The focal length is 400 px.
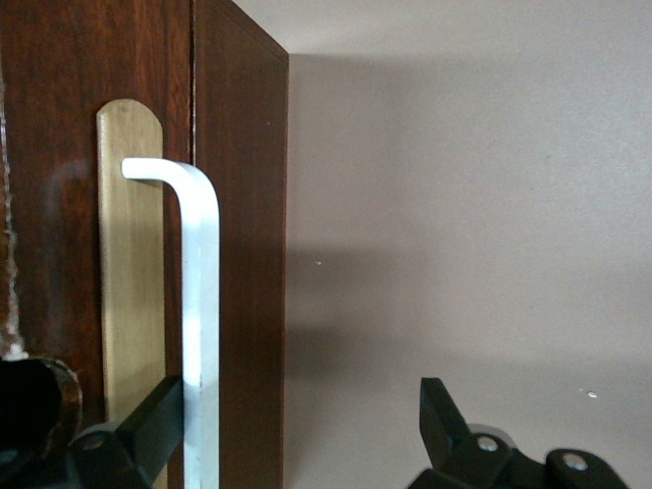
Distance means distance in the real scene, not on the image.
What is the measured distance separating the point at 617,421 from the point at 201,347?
25.0cm

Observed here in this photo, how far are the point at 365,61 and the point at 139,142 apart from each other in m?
0.172

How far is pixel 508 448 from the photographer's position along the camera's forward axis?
10.3 centimetres

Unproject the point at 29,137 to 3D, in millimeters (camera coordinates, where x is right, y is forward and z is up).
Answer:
(-90, 117, 33)

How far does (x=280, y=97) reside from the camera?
273 millimetres

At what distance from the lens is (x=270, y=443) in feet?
0.931

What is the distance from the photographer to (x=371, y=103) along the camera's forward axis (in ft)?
0.875

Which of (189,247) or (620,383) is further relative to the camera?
(620,383)

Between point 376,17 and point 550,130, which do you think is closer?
point 550,130

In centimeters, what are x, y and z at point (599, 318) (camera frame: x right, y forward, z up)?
(16.2, 23.5, -4.2)

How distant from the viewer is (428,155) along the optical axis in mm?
258

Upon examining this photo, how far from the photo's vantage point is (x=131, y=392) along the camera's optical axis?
0.150m

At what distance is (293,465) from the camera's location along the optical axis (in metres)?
0.311

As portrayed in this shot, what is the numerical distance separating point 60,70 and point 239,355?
16.5cm

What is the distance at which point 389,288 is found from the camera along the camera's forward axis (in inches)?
10.80

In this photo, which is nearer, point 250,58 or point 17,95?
point 17,95

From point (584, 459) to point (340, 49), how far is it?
0.861 feet

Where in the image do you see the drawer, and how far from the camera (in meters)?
(133, 285), 0.150 meters
